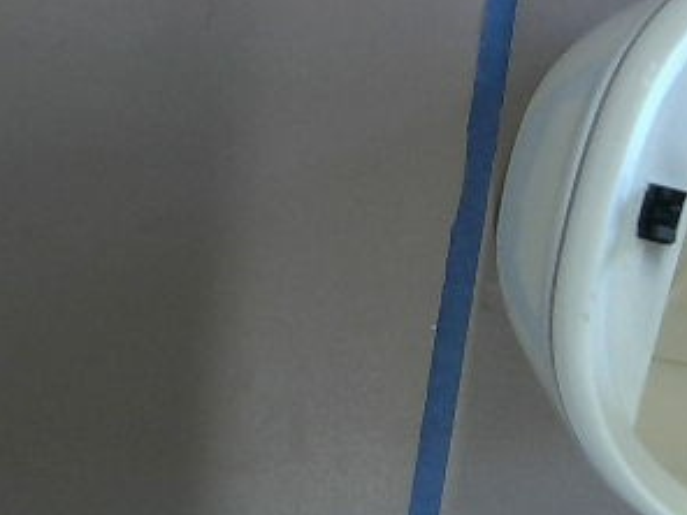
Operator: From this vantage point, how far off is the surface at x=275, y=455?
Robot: 36.8 centimetres
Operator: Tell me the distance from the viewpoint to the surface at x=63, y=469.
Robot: 36.9 centimetres
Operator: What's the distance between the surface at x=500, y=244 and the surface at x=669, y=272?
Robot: 10.6 centimetres
